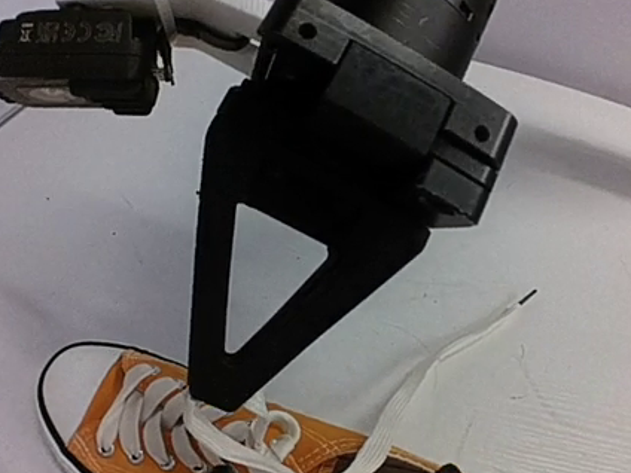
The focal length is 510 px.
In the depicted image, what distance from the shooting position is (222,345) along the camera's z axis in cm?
13.9

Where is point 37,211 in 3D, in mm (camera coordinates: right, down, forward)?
(-236, -20, 388)

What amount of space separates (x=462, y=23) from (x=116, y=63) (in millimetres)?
98

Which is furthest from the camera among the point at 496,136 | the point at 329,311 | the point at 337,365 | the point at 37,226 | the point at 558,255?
the point at 37,226

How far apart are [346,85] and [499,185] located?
33.7 centimetres

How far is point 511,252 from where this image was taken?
352 mm

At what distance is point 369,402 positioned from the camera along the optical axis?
0.906 feet

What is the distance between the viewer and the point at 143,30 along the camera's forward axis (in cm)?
12.8

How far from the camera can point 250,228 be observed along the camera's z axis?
1.221 ft

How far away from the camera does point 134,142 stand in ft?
1.486

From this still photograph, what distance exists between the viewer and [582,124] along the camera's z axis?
1.551ft

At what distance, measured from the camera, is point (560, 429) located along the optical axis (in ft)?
0.840

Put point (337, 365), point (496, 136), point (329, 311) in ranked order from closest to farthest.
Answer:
point (496, 136) → point (329, 311) → point (337, 365)

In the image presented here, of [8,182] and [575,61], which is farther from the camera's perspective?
[575,61]

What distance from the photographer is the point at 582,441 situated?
0.818 feet

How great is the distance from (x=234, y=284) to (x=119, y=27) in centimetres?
23.1

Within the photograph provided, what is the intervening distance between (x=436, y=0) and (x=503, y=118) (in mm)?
47

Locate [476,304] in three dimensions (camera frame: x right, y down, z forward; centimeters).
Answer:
(10.6, 4.5, 32.2)

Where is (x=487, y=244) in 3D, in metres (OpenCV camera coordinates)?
(0.126, 0.006, 0.358)

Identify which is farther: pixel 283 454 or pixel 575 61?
pixel 575 61

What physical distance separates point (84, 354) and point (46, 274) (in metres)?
0.127

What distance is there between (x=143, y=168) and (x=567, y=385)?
370 millimetres

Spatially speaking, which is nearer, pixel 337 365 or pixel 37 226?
pixel 337 365
